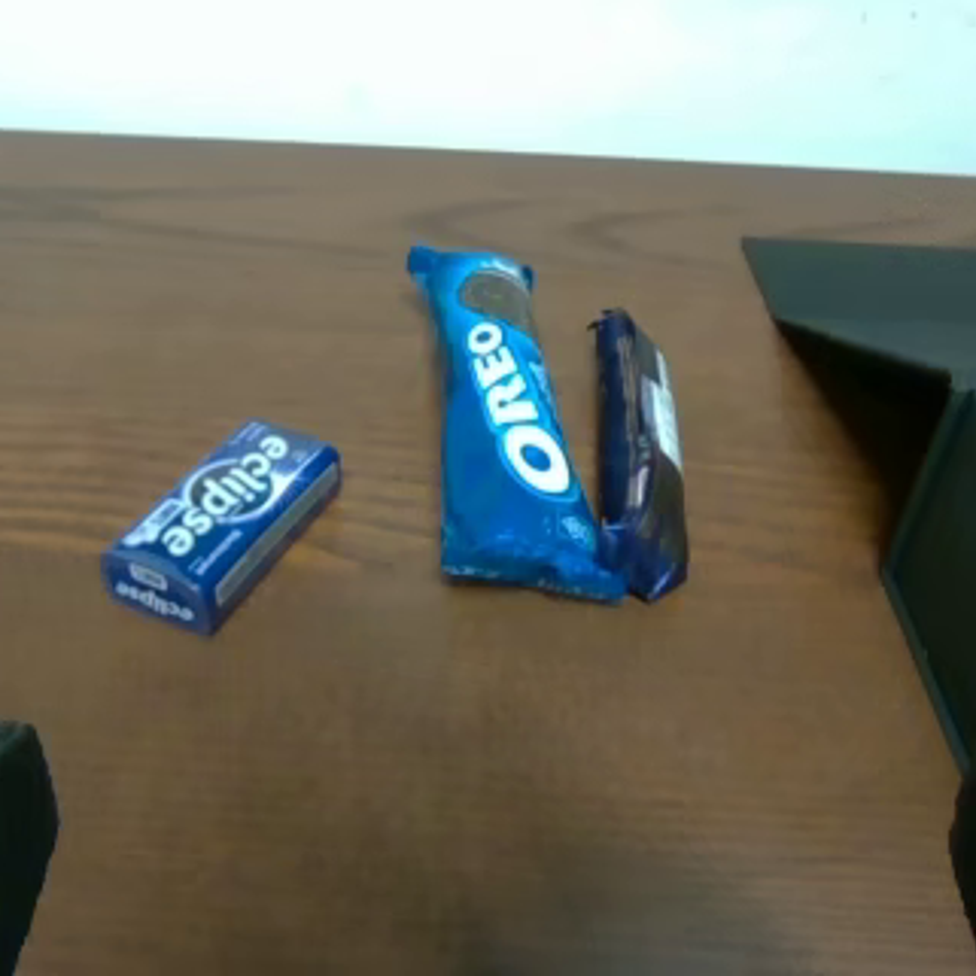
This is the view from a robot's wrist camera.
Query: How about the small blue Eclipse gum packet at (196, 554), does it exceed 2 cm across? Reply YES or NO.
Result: YES
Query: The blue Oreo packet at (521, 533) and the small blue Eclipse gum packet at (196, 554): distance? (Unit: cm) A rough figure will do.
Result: Around 10 cm
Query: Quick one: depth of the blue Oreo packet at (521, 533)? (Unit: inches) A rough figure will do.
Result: Around 12 in
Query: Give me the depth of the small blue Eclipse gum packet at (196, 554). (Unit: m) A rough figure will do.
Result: Around 0.29 m
